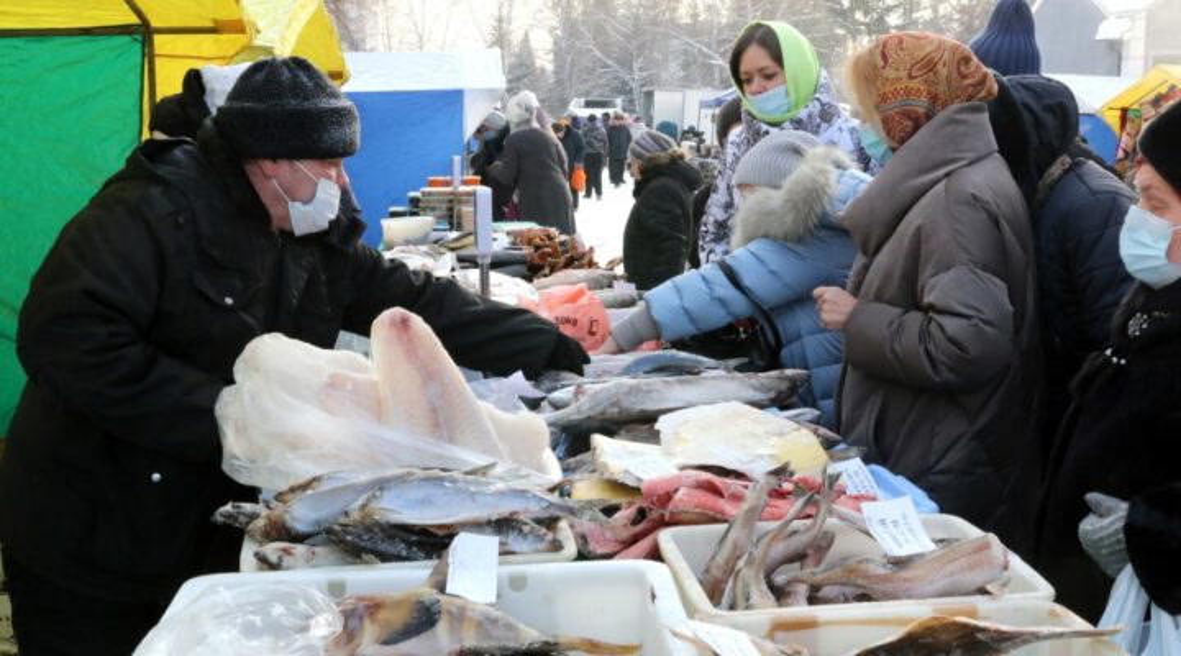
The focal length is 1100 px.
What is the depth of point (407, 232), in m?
6.562
